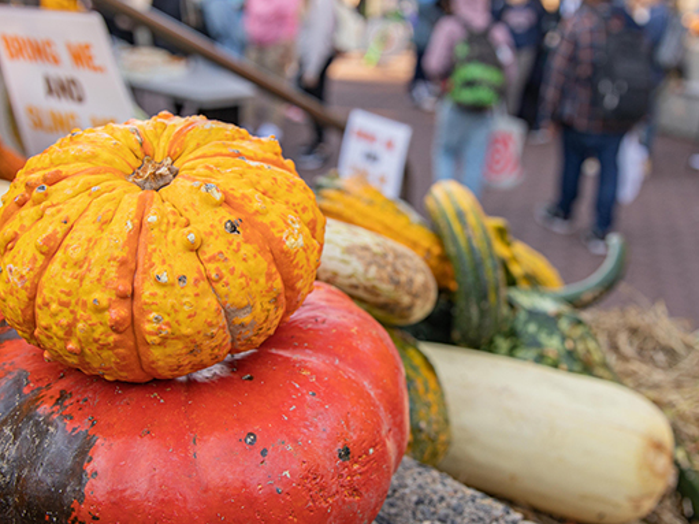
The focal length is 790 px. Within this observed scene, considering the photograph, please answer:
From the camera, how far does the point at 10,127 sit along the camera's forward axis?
367 centimetres

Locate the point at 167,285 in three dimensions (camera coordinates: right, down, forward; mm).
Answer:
(-247, 32, 1089)

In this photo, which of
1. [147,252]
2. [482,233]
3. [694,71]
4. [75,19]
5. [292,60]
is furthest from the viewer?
[694,71]

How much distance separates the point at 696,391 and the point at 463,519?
150cm

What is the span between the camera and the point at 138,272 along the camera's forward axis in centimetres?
111

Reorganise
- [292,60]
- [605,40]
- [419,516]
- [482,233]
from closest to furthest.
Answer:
[419,516], [482,233], [605,40], [292,60]

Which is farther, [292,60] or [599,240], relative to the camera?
[292,60]

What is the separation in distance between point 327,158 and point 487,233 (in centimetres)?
779

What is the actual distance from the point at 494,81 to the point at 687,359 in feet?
15.0

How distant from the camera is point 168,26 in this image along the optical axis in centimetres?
297

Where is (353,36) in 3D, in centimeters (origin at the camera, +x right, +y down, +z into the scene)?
(12, -529, 1849)

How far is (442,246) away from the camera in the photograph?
226cm

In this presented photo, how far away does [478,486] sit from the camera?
80.9 inches

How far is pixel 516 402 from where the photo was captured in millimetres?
2063

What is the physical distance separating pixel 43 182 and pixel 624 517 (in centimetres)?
165

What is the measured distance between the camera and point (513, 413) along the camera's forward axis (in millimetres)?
2049

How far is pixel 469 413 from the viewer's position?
6.74ft

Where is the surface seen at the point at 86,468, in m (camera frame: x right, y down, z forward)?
(-0.38, 0.30, 1.15)

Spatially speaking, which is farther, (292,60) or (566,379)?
(292,60)

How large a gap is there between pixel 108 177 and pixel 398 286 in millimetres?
809

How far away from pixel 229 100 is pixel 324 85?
5.92 metres

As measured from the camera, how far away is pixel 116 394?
1.22 metres

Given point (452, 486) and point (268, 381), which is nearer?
point (268, 381)
